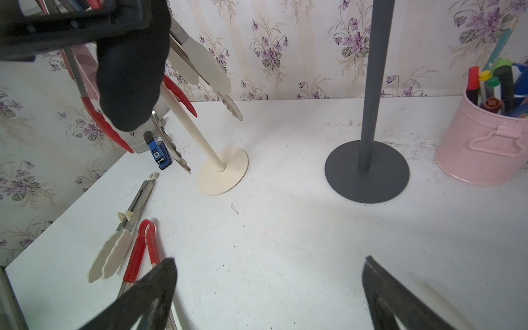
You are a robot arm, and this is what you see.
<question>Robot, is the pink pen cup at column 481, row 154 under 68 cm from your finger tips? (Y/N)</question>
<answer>Y</answer>
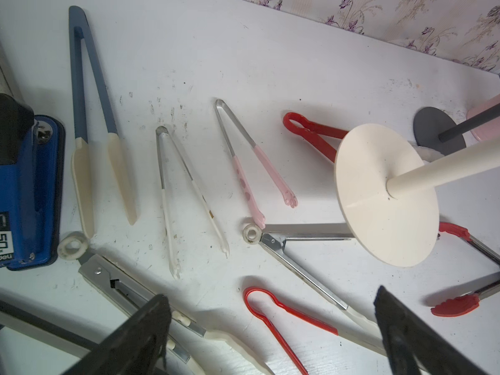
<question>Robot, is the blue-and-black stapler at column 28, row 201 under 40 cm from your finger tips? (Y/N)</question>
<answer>Y</answer>
